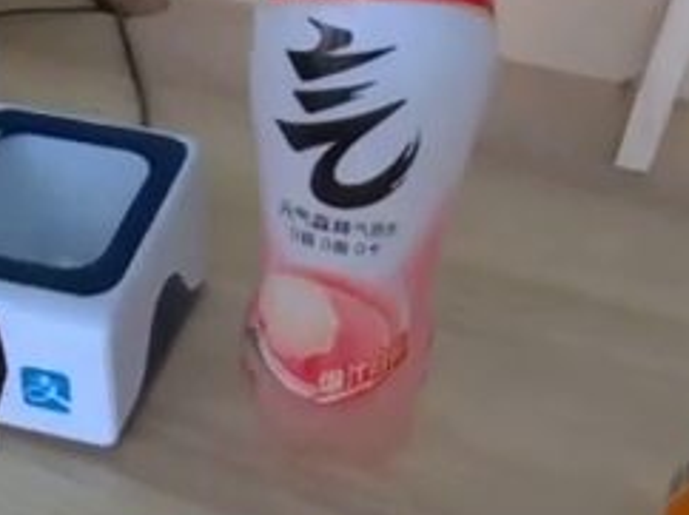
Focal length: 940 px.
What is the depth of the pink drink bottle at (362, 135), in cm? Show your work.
True span ≈ 5.8 cm
Edges: (256, 135), (473, 137)
Apparent span = √((473 − 256)² + (137 − 135)²) = 217 px
Depth = focal length × true span / apparent span = 940 × 5.8 / 217 = 25.1 cm
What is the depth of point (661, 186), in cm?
48.9
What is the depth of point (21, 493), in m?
0.33
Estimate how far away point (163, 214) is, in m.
0.34
